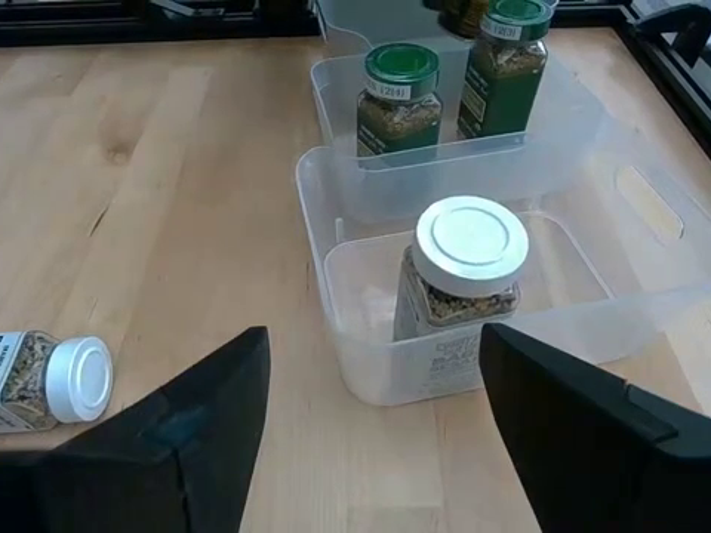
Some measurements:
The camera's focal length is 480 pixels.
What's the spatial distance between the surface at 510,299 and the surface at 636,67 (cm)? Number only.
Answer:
41.2
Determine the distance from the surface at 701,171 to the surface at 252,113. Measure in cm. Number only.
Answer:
38.1
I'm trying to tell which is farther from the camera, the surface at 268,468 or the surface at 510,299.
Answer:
surface at 268,468
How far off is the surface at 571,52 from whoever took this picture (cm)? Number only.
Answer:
51.0
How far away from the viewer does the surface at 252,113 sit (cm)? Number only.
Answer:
45.0
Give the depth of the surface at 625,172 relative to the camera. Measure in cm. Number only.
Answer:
38.7
